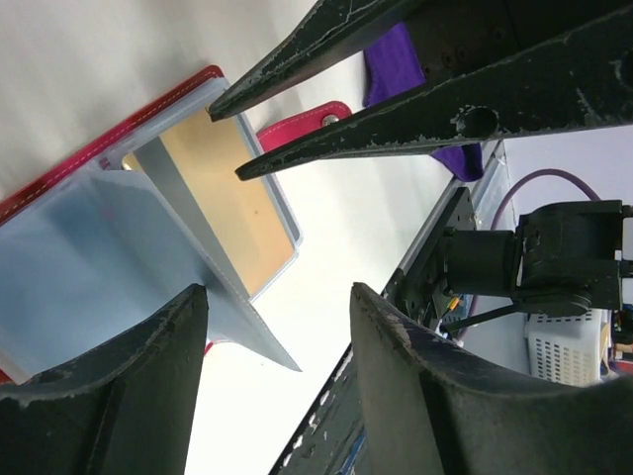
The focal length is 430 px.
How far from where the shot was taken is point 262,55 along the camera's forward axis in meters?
0.231

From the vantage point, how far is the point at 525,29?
0.112 metres

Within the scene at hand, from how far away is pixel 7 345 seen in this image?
12.3cm

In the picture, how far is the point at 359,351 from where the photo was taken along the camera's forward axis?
129 mm

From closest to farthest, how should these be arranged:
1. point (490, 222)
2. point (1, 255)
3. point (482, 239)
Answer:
point (1, 255), point (482, 239), point (490, 222)

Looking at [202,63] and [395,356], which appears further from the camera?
[202,63]

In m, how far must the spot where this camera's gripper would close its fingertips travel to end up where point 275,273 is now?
0.064

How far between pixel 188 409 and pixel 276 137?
0.154 metres

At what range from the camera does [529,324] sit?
75.8 cm

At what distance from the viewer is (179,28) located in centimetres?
18.7

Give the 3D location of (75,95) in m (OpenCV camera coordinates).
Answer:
(-0.088, -0.052, 0.150)

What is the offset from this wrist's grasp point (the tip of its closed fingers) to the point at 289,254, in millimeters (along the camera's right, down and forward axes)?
(0, -10, 70)

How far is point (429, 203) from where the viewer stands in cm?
42.4

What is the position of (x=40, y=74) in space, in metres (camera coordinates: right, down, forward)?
(-0.096, -0.056, 0.139)

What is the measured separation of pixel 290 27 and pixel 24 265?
196mm

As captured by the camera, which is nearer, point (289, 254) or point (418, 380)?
point (418, 380)

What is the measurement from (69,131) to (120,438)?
0.403 feet

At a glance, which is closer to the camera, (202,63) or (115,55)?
(115,55)

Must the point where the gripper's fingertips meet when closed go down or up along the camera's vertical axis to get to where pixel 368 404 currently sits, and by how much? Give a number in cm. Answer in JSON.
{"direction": "down", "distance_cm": 2.6}

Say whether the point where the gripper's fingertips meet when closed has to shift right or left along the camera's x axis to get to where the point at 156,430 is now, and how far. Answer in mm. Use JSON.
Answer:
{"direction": "left", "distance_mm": 19}

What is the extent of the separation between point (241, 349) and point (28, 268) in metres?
0.116

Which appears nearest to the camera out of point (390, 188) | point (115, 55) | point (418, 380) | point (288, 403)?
point (418, 380)

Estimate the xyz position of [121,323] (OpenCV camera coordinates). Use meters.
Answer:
(-0.073, 0.032, 0.154)

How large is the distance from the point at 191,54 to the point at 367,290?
13.7cm

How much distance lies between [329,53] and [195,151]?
0.255 feet

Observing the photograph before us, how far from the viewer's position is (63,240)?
137 millimetres

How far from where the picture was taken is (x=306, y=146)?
0.420ft
